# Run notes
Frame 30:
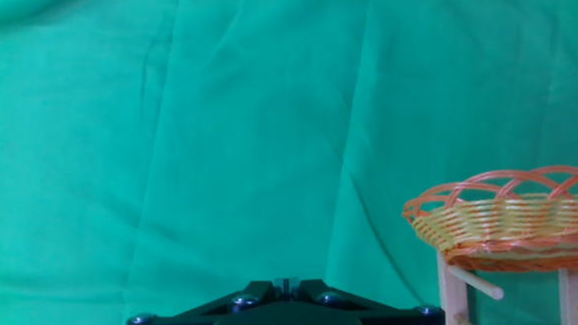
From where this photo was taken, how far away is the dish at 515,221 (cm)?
I'd say 27.9 centimeters.
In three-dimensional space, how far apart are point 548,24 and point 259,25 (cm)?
Around 27.3 centimeters.
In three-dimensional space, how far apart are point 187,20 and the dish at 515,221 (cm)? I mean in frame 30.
Roughly 32.5 centimeters in a straight line.
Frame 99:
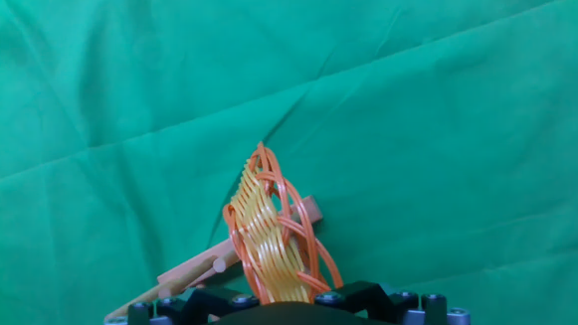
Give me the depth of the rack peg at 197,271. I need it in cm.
About 37.3 centimeters.
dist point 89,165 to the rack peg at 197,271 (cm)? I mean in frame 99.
Around 14.6 centimeters.
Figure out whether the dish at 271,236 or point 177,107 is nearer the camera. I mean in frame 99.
The dish at 271,236.
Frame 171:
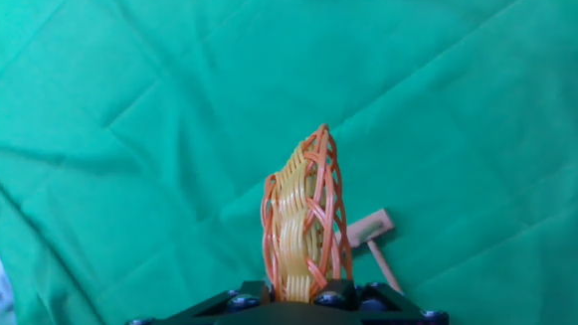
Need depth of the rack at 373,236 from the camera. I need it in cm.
I'd estimate 46.6 centimeters.
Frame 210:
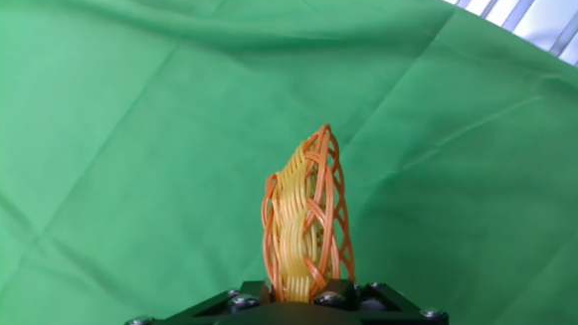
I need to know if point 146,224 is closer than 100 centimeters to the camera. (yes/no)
yes
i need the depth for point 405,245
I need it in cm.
About 37.1 centimeters from the camera.
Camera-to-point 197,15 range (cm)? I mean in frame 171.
54.1 centimeters from the camera.
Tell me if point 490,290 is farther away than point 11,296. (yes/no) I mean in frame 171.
no
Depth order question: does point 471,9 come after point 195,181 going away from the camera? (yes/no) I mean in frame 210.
no
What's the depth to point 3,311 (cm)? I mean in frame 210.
Around 45.9 centimeters.
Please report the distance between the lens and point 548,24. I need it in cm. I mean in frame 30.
Maybe 42.4 centimeters.
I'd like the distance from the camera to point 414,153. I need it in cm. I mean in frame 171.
45.4 centimeters from the camera.
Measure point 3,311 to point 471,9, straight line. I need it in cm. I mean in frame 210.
Around 52.1 centimeters, point to point.
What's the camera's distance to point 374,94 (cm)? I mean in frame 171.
I'd estimate 46.6 centimeters.
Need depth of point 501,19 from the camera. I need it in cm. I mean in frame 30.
That's 42.4 centimeters.
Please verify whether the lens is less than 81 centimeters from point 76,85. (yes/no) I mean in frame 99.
yes
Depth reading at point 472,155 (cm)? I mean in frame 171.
I'd say 43.3 centimeters.
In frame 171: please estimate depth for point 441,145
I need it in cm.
44.3 centimeters.
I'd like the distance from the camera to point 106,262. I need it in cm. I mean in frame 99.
Depth: 42.0 centimeters.
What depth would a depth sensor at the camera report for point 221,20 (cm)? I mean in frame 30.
It's 42.5 centimeters away.
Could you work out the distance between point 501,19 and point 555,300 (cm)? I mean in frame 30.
It's about 26.9 centimeters.
